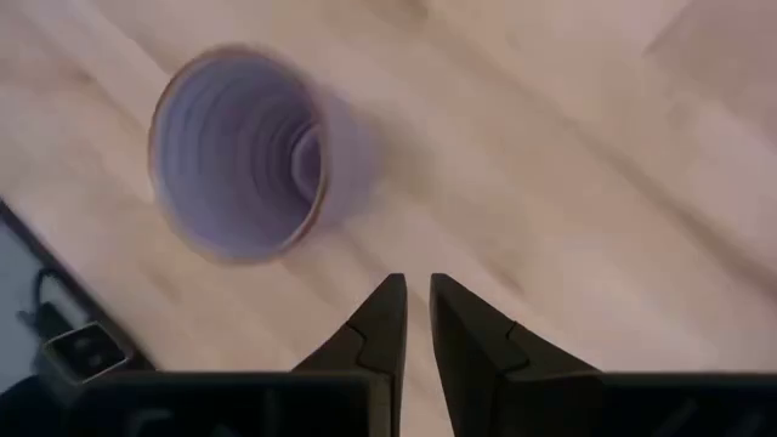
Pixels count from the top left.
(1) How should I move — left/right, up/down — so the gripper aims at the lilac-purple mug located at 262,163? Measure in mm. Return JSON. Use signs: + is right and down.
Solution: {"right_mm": -82, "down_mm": -7}
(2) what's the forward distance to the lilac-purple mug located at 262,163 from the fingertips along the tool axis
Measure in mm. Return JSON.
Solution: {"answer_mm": 129}
